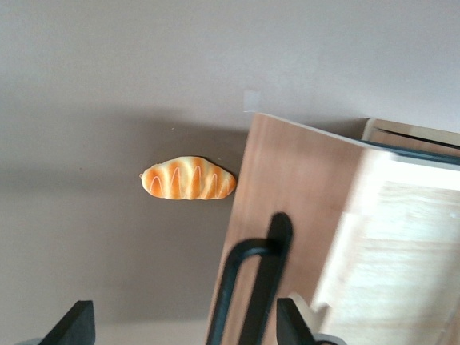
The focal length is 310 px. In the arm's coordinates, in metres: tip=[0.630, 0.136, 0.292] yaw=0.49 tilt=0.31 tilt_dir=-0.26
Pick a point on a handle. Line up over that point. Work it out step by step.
Handle: pixel (230, 285)
Spot straight below the gripper: (148, 152)
Gap right in the image ≈ 0.036 m
Gap up in the image ≈ -0.028 m
Image right, in the arm's axes = (cos(yaw), sin(yaw)) = (cos(0.49), sin(0.49)) = (0.882, 0.471)
Image up, in the arm's axes = (-sin(yaw), cos(yaw)) = (-0.471, 0.882)
Move = gap right · image right + gap up · image up = 0.036 · (0.882, 0.471) + (-0.028) · (-0.471, 0.882) = (0.045, -0.008) m
New position = tip + move = (0.630, 0.136) + (0.045, -0.008) = (0.675, 0.128) m
Distance to move = √(0.045² + (-0.008)²) = 0.046 m
Lined up to begin with (within 0.02 m)? 0.046 ≥ 0.02, so no
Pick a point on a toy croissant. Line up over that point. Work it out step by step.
Toy croissant: pixel (188, 178)
Spot straight below the gripper: (148, 152)
Gap right in the image ≈ 0.049 m
Gap up in the image ≈ -0.029 m
Image right, in the arm's axes = (cos(yaw), sin(yaw)) = (cos(0.49), sin(0.49)) = (0.882, 0.471)
Image up, in the arm's axes = (-sin(yaw), cos(yaw)) = (-0.471, 0.882)
Move = gap right · image right + gap up · image up = 0.049 · (0.882, 0.471) + (-0.029) · (-0.471, 0.882) = (0.057, -0.002) m
New position = tip + move = (0.630, 0.136) + (0.057, -0.002) = (0.687, 0.134) m
Distance to move = √(0.057² + (-0.002)²) = 0.057 m
Lined up to begin with (within 0.02 m)? 0.057 ≥ 0.02, so no
